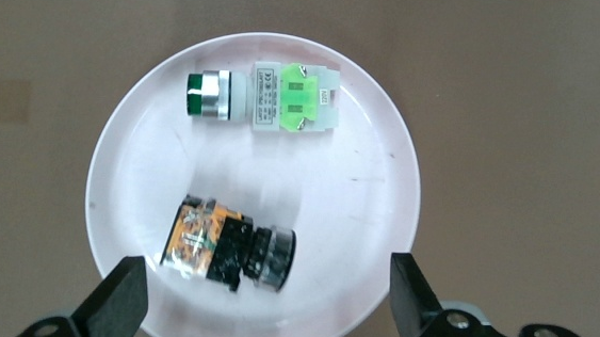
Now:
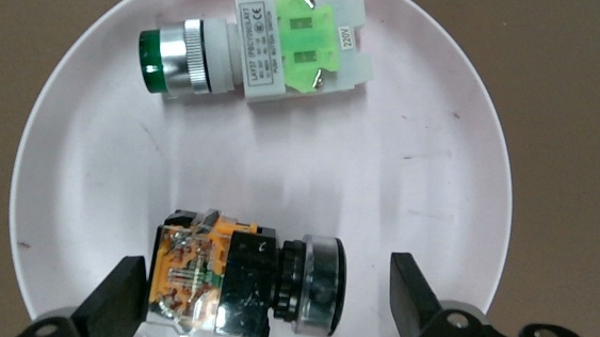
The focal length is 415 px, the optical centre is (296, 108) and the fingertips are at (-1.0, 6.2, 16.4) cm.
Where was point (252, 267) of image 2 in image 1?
[235, 241]
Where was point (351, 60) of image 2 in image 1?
[325, 112]
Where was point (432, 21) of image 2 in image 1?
[383, 93]
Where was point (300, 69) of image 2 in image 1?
[290, 116]
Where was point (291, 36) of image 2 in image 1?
[288, 94]
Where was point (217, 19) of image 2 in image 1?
[240, 73]
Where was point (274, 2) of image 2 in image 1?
[280, 70]
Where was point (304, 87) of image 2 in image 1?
[291, 128]
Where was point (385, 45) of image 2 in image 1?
[350, 101]
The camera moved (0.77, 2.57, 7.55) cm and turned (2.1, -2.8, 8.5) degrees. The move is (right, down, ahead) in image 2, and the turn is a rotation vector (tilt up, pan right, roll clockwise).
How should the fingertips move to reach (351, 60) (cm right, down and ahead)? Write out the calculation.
Same point in image 1: (325, 112)
Lens distortion: small
Corrected for the turn = (325, 112) rotated by (-2.1, 2.8, -8.5) degrees = (347, 121)
Disparity in y = 121 − 60 = 61 px
Pixels from centre = 121 − 108 = 13 px
Depth = (focal length × move down − pixels from centre × move ahead) ÷ disparity = (415 × 2.57 − 13 × 7.55) ÷ 61 = (1066.55 − 98.15) ÷ 61 = 968.4 ÷ 61 = 15.9 cm
Right of the camera = (x − centre x) × depth ÷ focal length = (351 − 296) × 15.9 ÷ 415 = 2.1 cm
Down from the camera = (y − centre y) × depth ÷ focal length = (60 − 108) × 15.9 ÷ 415 = -1.8 cm
Offset = (right, down, depth) − fingertips = (2.1, -1.8, 15.9) − (-1.0, 6.2, 16.4) = (3.1, -8.0, -0.5) cm
Would the fingertips close on that exact spot? no
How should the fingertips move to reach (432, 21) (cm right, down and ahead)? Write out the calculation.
Same point in image 1: (383, 93)
Lens distortion: small
Corrected for the turn = (383, 93) rotated by (-2.1, 2.8, -8.5) degrees = (402, 94)
Disparity in y = 94 − 21 = 73 px
Pixels from centre = 94 − 108 = -14 px
Depth = (focal length × move down − pixels from centre × move ahead) ÷ disparity = (415 × 2.57 − (-14) × 7.55) ÷ 73 = (1066.55 − (-105.7)) ÷ 73 = 1172.25 ÷ 73 = 16.1 cm
Right of the camera = (x − centre x) × depth ÷ focal length = (432 − 296) × 16.1 ÷ 415 = 5.3 cm
Down from the camera = (y − centre y) × depth ÷ focal length = (21 − 108) × 16.1 ÷ 415 = -3.4 cm
Offset = (right, down, depth) − fingertips = (5.3, -3.4, 16.1) − (-1.0, 6.2, 16.4) = (6.3, -9.6, -0.3) cm
Would the fingertips close on that exact spot? no
